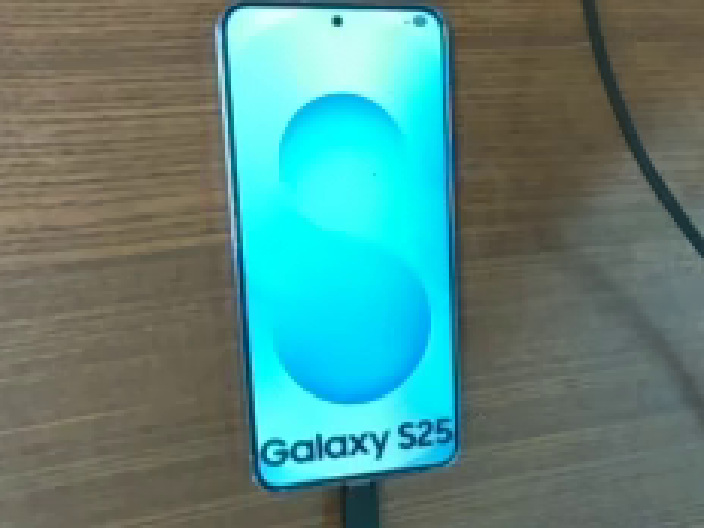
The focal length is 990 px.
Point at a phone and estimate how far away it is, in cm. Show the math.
Pixel: (332, 68)
Opposite edges: (331, 5), (359, 477)
Span in pixels = sqrt((359 - 331)**2 + (477 - 5)**2) = 473 px
Physical span ~ 14.4 cm
Depth = focal length * physical span / span in pixels = 990 * 14.4 / 473 = 30.1 cm
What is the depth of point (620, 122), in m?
0.34
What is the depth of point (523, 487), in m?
0.35
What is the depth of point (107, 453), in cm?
29.5
